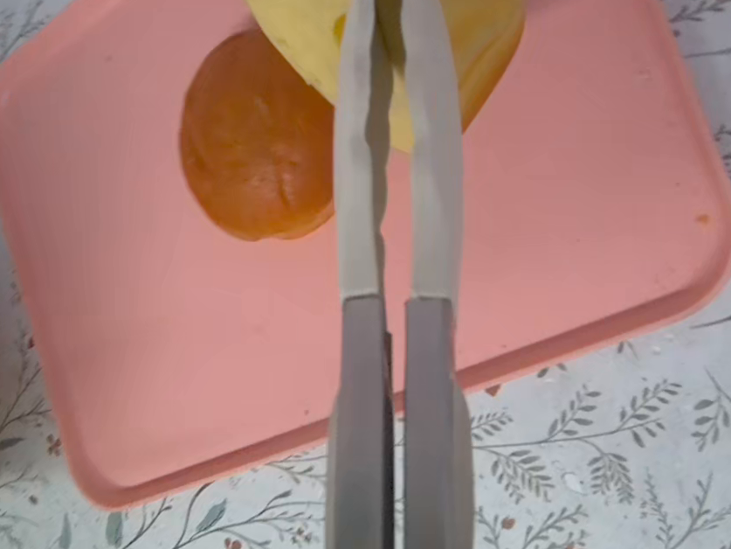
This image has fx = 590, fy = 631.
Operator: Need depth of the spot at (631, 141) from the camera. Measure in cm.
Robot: Roughly 23.7 cm.
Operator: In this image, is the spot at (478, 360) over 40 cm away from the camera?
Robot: No
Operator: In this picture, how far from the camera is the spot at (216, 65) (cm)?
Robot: 27.4 cm, roughly.
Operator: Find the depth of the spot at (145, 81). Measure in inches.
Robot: The spot at (145, 81) sits about 13.7 in away.
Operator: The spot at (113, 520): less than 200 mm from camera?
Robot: No
